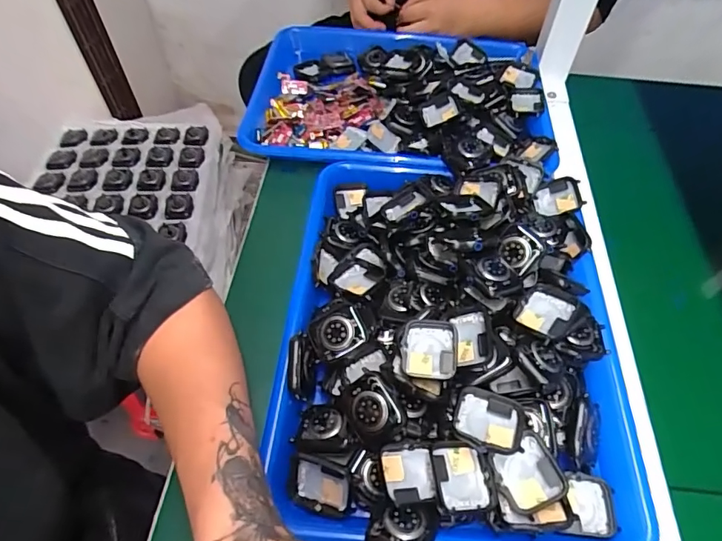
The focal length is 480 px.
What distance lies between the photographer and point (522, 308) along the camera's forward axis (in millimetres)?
350

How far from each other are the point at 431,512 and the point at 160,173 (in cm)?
61.9

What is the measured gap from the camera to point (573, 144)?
58.7 centimetres

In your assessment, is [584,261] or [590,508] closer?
[590,508]

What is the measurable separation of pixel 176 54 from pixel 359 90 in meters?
1.032

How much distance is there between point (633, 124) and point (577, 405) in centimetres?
48.2

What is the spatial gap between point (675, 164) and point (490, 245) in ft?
1.844

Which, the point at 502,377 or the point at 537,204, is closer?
the point at 502,377

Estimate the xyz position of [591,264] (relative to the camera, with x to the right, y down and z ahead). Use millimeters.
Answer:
(196, -5, 405)

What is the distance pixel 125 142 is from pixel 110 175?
0.277 ft

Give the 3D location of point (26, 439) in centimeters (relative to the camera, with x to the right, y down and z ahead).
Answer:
(-22.0, 11.1, 31.2)

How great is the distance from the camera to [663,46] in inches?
44.84

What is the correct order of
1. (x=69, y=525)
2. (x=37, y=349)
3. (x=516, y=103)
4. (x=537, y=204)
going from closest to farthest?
(x=37, y=349)
(x=69, y=525)
(x=537, y=204)
(x=516, y=103)

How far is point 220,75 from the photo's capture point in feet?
4.407

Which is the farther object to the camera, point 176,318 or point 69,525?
point 69,525

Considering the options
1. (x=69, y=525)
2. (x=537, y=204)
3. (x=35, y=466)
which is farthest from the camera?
(x=537, y=204)

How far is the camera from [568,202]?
44.2cm

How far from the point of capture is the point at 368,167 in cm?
47.2

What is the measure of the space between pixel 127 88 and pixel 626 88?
1063 mm

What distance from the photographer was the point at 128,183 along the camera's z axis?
70.4 cm

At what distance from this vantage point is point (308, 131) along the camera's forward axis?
514mm

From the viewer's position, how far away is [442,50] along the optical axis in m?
0.592

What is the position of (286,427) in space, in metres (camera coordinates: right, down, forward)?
(-0.053, 0.111, 0.336)
